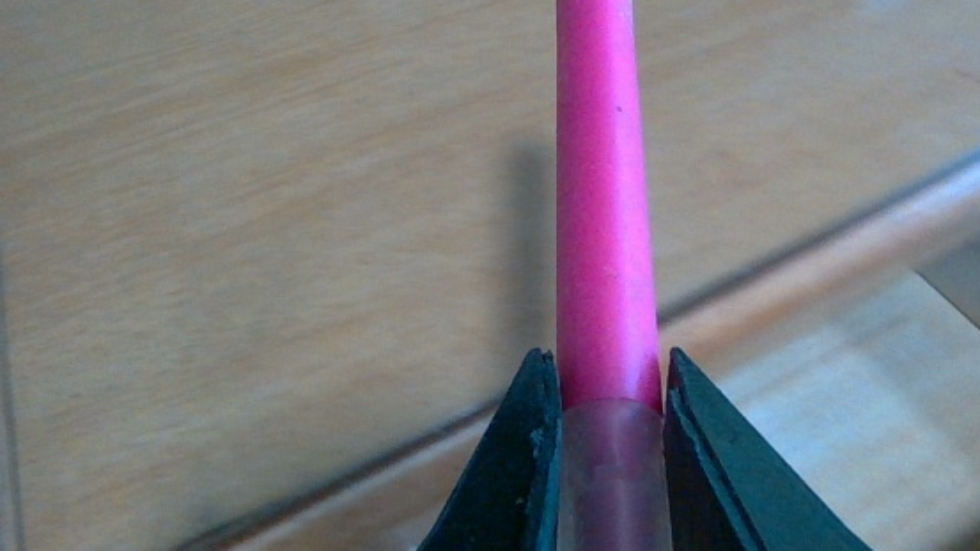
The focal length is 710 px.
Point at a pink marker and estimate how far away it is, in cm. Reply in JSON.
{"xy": [606, 286], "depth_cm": 11.2}
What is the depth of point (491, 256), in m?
0.200
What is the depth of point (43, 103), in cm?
24.7
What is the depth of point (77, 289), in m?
0.195
